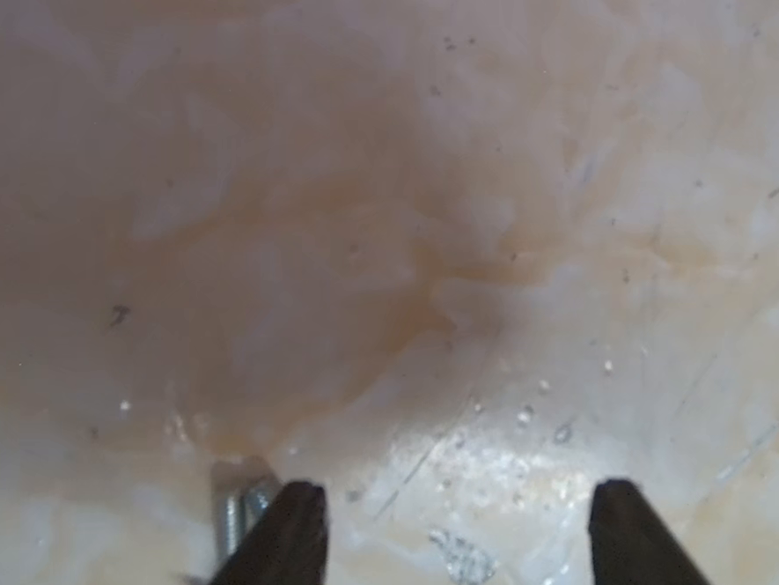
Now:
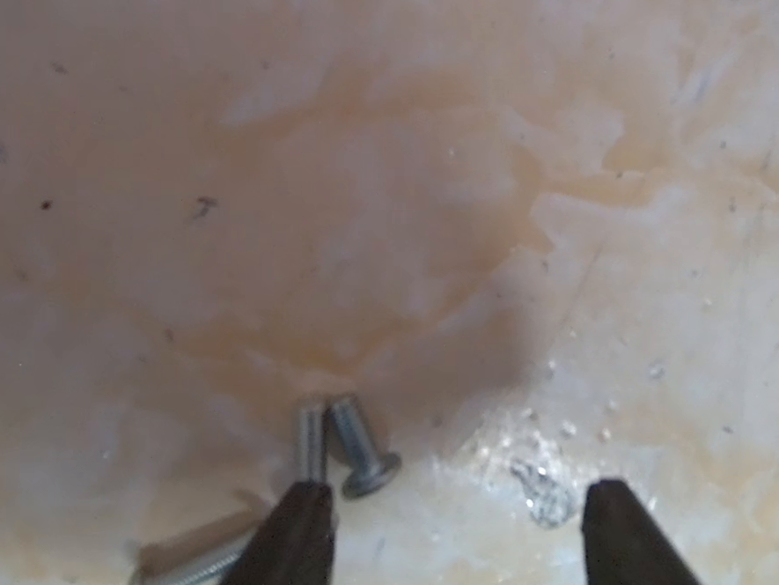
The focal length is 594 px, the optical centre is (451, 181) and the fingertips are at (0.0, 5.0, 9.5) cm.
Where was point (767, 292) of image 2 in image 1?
[668, 354]
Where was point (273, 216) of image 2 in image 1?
[185, 319]
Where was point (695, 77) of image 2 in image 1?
[580, 162]
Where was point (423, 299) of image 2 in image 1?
[333, 384]
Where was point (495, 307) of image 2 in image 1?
[402, 386]
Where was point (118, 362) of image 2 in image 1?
[46, 461]
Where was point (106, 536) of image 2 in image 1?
out of view
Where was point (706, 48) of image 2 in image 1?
[588, 134]
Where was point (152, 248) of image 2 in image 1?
[73, 356]
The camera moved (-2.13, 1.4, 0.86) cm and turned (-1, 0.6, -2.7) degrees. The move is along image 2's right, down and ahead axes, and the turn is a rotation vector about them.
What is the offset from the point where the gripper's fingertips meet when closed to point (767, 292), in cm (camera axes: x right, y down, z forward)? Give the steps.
Same point in image 1: (668, 354)
Lens distortion: small
With the camera's turn undone = (668, 354) rotated by (1, -0.6, 2.7) degrees = (652, 352)
Parallax in x = 652 − 767 = -115 px
Pixels from centre = 652 − 451 = 201 px
Depth = (focal length × move right − pixels from centre × move ahead) ÷ parallax = (594 × (-2.13) − 201 × 0.86) ÷ (-115) = (-1265.22 − 172.86) ÷ (-115) = -1438.08 ÷ (-115) = 12.5 cm
Right of the camera = (x − centre x) × depth ÷ focal length = (767 − 451) × 12.5 ÷ 594 = 6.6 cm
Down from the camera = (y − centre y) × depth ÷ focal length = (292 − 181) × 12.5 ÷ 594 = 2.3 cm
From the fingertips = (right, down, depth) − fingertips = (6.6, 2.3, 12.5) − (0.0, 5.0, 9.5) = (6.6, -2.7, 3.0) cm
If I closed now, would that point be between the fingertips? no
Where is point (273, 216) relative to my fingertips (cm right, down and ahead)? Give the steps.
Same point in image 1: (185, 319)
Lens distortion: small
With the camera's turn undone = (185, 319) rotated by (1, -0.6, 2.7) degrees = (173, 296)
Parallax in x = 173 − 273 = -100 px
Pixels from centre = 173 − 451 = -278 px
Depth = (focal length × move right − pixels from centre × move ahead) ÷ parallax = (594 × (-2.13) − (-278) × 0.86) ÷ (-100) = (-1265.22 − (-239.08)) ÷ (-100) = -1026.14 ÷ (-100) = 10.3 cm
Right of the camera = (x − centre x) × depth ÷ focal length = (273 − 451) × 10.3 ÷ 594 = -3.1 cm
Down from the camera = (y − centre y) × depth ÷ focal length = (216 − 181) × 10.3 ÷ 594 = 0.6 cm
From the fingertips = (right, down, depth) − fingertips = (-3.1, 0.6, 10.3) − (0.0, 5.0, 9.5) = (-3.1, -4.4, 0.8) cm
If I closed now, would that point be between the fingertips? no
